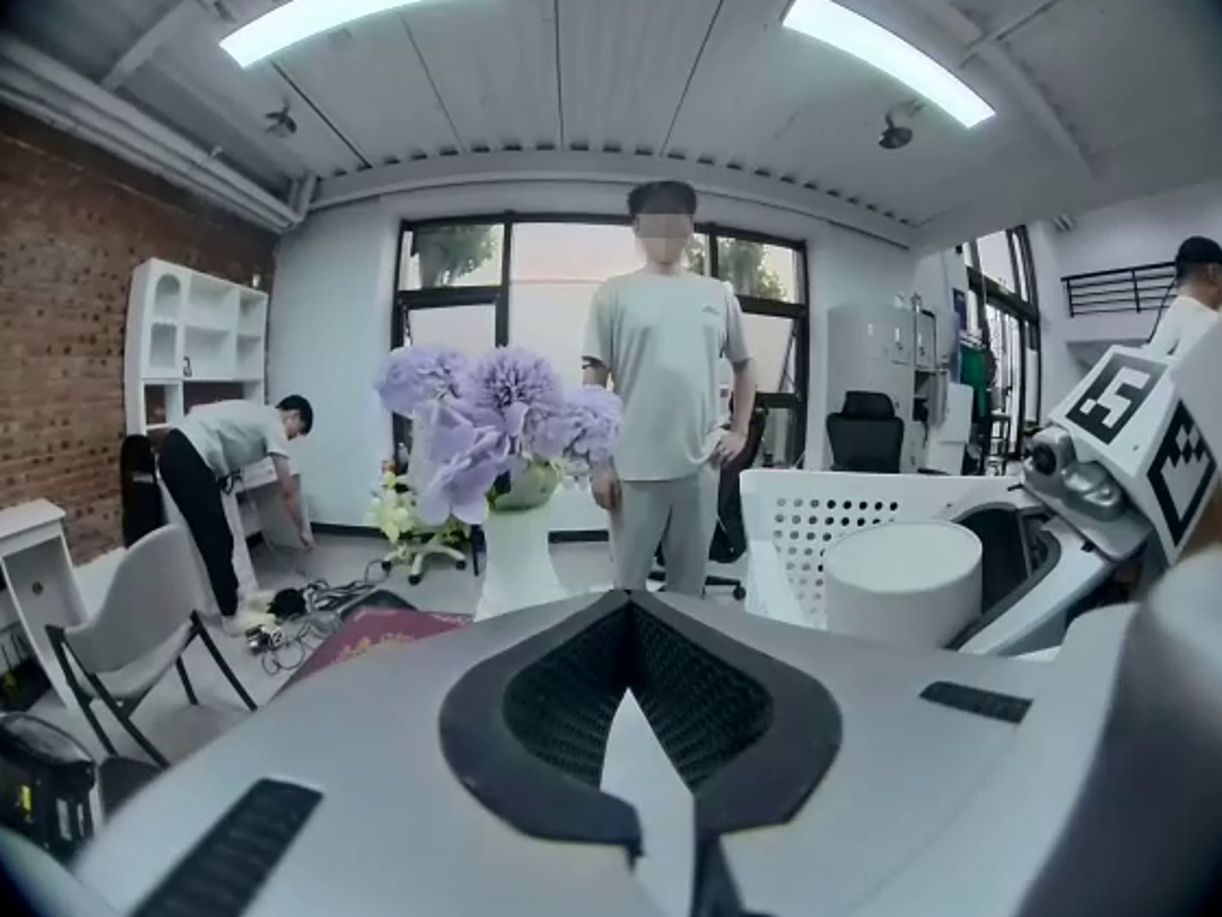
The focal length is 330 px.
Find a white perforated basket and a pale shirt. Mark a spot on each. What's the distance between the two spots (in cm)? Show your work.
White perforated basket: at (795, 514), depth ≈ 28.2 cm
Pale shirt: at (660, 330), depth ≈ 90.1 cm
Offset in the image plane ≈ 36.5 cm
Depth offset = 90.1 − 28.2 = 61.9 cm
Straight-line distance = √(offset in the image plane² + depth offset²) = √(36.5² + 61.9²) = 71.9 cm
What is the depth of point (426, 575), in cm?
173.3
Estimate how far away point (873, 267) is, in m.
2.481
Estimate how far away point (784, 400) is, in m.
2.818
